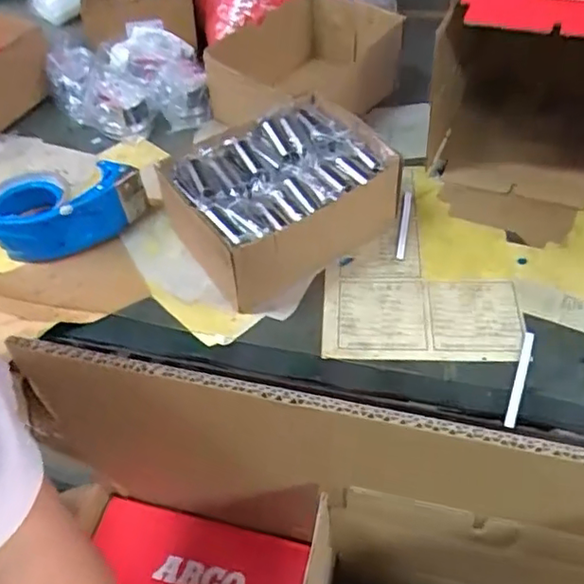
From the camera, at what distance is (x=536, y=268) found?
574 mm

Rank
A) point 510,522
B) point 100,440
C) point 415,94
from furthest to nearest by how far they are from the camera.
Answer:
point 415,94 > point 100,440 > point 510,522

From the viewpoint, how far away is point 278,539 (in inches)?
18.18

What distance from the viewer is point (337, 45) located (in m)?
0.74

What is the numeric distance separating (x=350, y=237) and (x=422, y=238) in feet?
0.27

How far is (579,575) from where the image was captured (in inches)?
14.61

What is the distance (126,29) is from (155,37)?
53 mm

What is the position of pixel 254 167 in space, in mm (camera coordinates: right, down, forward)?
(-37, -122, 591)

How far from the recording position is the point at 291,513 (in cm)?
44.2

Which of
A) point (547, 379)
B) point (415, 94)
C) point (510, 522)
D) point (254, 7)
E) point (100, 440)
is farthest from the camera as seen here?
point (254, 7)

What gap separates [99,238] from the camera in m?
0.62

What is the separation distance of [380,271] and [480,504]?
290 mm

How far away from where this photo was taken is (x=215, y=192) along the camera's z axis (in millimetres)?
562

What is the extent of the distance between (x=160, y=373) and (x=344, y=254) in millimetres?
318

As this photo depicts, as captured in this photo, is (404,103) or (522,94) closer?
(522,94)

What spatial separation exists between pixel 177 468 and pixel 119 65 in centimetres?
59.5

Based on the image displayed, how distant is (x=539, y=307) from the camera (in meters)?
0.55

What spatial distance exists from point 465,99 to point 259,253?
0.33m

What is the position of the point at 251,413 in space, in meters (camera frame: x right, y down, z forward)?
(-0.021, 0.063, 0.316)

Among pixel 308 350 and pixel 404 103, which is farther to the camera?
pixel 404 103

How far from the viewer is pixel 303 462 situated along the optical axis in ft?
1.15

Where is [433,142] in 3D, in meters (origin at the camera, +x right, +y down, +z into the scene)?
(0.181, -0.192, 0.781)

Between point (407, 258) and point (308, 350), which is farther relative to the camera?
point (407, 258)
